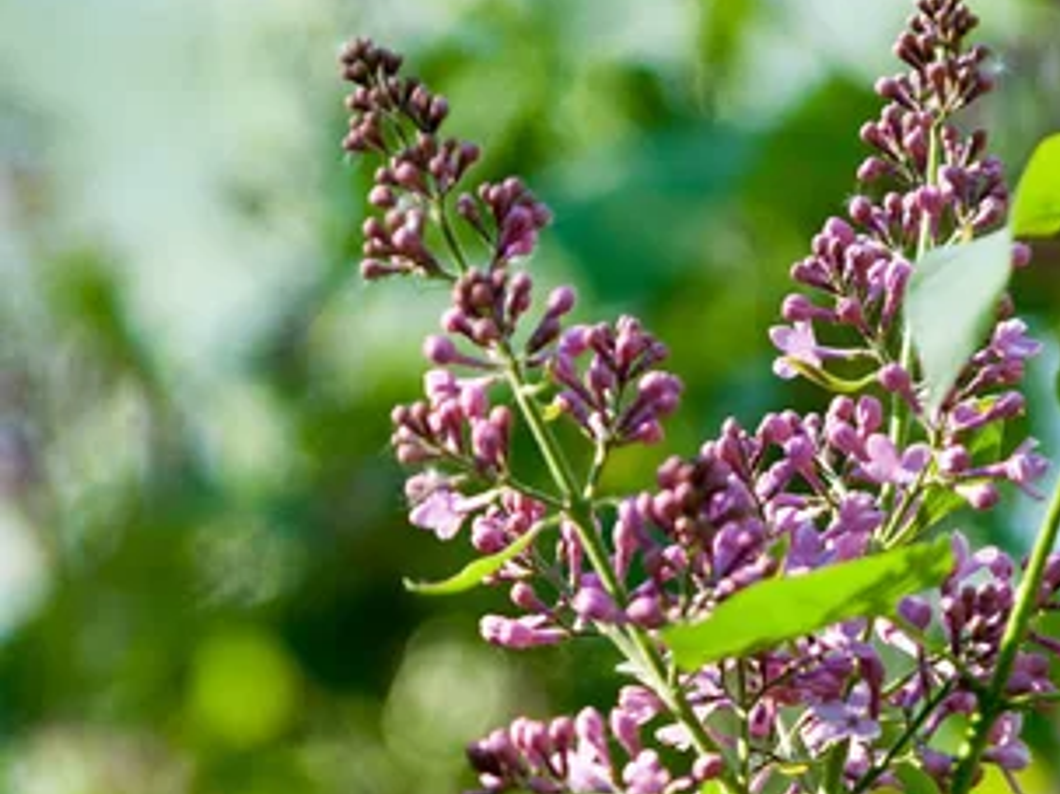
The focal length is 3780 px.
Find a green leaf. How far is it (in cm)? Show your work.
Pixel: (806, 603)
Endpoints: (669, 648), (949, 557)
Span in the image = √((949 - 669)² + (648 - 557)²) = 294 px
Actual span ≈ 4.3 cm
Depth = focal length × actual span / span in the image = 3780 × 4.3 / 294 = 55.3 cm
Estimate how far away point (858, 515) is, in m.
0.609
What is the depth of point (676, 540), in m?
0.599
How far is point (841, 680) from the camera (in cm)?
59.4
